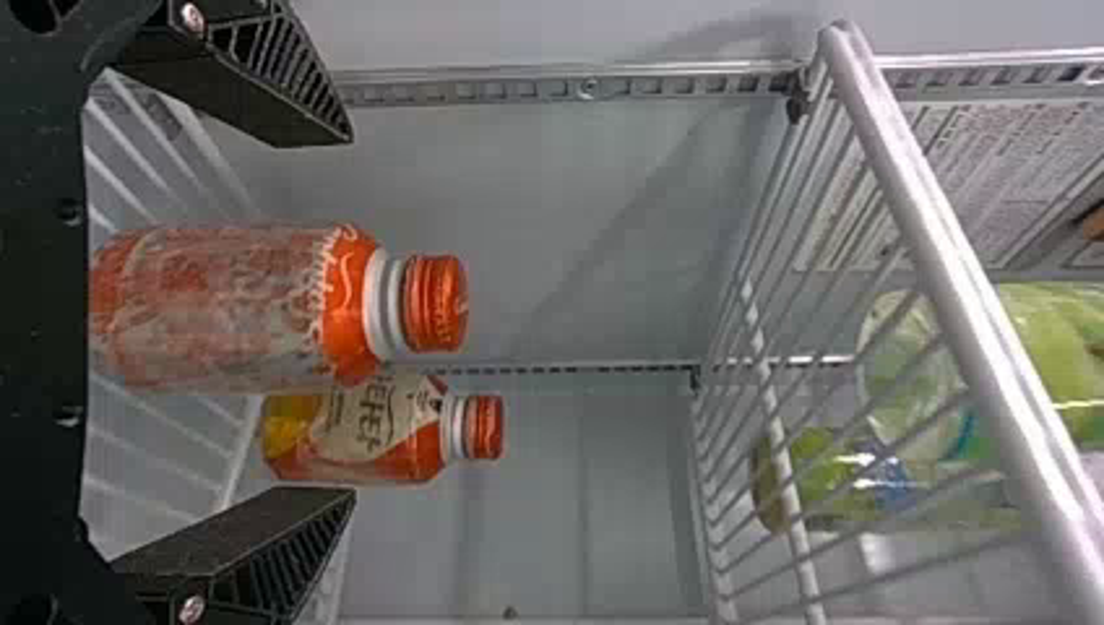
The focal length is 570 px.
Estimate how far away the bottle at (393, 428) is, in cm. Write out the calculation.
Real size ≈ 12.7 cm
Endpoints: (264, 428), (501, 428)
Apparent size = 501 - 264 = 237 px
Depth = focal length × real size / apparent size = 570 × 12.7 / 237 = 30.5 cm
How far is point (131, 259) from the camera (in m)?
0.199
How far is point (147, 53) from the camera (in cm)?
11.2
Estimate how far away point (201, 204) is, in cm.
29.1
